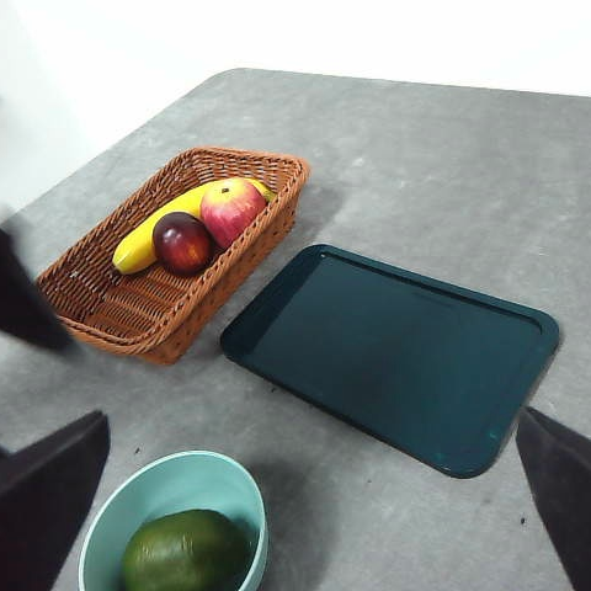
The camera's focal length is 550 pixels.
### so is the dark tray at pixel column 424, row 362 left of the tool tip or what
no

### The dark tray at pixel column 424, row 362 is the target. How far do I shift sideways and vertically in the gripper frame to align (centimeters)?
9.2 centimeters right and 14.8 centimeters down

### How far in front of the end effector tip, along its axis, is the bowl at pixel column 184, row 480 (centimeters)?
21.3 centimeters

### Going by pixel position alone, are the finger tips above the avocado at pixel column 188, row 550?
yes

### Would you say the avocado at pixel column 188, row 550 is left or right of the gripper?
left

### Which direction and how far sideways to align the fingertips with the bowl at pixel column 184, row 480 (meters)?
0.091 meters left

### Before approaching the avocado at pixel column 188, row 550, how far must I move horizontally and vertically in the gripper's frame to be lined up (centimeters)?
7.7 centimeters left and 20.1 centimeters down

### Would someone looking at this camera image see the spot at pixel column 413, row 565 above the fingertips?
no

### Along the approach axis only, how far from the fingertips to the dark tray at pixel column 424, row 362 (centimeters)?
30.5 centimeters

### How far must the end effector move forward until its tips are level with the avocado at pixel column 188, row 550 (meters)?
0.160 meters

